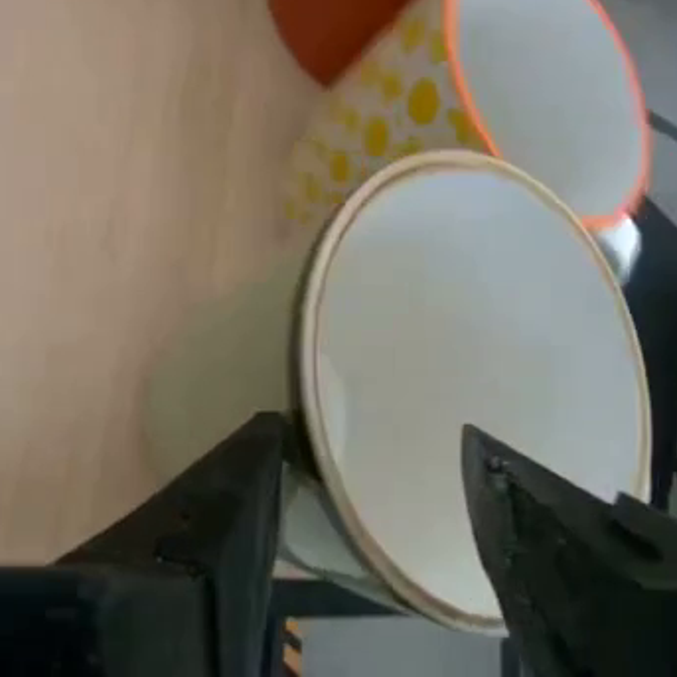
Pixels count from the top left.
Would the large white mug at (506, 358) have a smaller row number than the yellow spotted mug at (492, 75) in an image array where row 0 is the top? No
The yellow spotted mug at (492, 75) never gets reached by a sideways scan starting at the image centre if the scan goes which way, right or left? Left
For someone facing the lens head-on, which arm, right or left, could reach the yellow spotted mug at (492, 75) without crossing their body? Left
